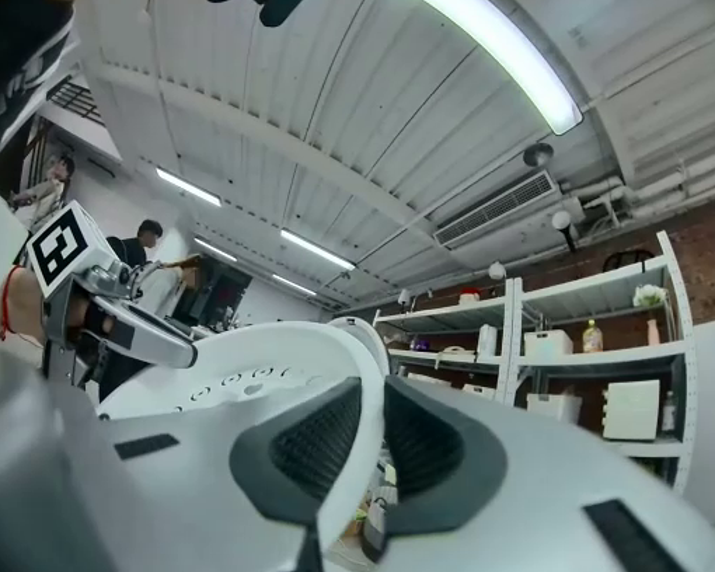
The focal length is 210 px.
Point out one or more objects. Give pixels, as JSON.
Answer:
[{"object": "tray", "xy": [243, 370]}]

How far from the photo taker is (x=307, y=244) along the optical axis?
2899mm

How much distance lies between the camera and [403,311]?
2.705 m

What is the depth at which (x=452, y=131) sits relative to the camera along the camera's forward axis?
126.2 cm

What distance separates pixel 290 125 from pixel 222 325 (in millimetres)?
4048

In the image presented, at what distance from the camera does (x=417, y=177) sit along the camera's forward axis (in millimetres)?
1783

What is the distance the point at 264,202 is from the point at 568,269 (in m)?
3.799

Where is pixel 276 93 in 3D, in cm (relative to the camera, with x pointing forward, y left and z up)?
(135.2, 72.0, 161.7)

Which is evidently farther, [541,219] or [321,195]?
[321,195]

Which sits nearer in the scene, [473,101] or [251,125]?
[473,101]

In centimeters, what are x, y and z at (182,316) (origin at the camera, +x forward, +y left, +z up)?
(509.4, 491.8, -89.4)

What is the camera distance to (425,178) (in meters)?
1.761

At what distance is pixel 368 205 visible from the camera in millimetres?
2364

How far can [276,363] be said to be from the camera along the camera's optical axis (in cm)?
18.5

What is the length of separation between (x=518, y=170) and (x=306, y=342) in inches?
79.22

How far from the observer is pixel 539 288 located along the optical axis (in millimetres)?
1553

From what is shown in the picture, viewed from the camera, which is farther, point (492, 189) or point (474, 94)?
point (492, 189)

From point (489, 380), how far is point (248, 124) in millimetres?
3302
